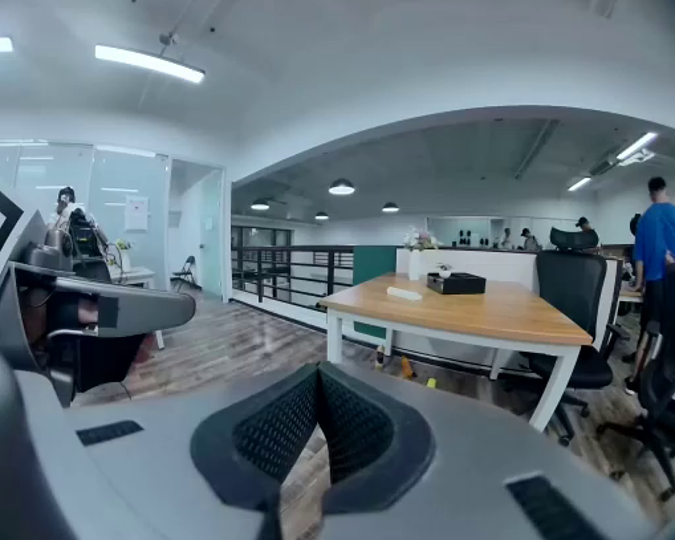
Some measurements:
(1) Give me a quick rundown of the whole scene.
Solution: It's a wide-angle view of a bright office with wood-look flooring, with gripper parts filling the foreground. A wood-topped table with white legs holds a black box and flowers in a white vase, with black office chairs to its right. Behind are a dark railing, glass partitions on the left, hanging lamps and a few people.
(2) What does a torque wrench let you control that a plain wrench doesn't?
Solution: How tightly a fastener is turned
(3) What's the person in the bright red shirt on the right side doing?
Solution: The shirt on the person at the right is blue, not red, and they're standing with their back mostly to the camera.
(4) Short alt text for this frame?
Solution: Wide-angle gripper view of an open office
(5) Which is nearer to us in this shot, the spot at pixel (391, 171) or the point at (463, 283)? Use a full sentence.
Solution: Comparing the spot at pixel (391, 171) and the point at (463, 283), the smaller distance from the camera belongs to the point at (463, 283).
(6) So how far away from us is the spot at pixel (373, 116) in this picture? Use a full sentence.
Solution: The picture puts the spot at pixel (373, 116) at a depth of 169 cm.
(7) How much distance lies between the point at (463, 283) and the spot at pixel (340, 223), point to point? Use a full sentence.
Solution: A string stretched from the point at (463, 283) to the spot at pixel (340, 223) would measure 572 cm.
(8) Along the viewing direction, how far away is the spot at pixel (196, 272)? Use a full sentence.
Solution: The camera is separated from the spot at pixel (196, 272) by 386 cm.
